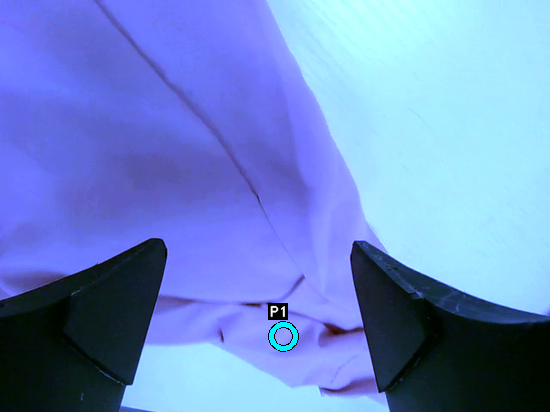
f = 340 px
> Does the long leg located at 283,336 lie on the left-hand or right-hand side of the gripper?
Right
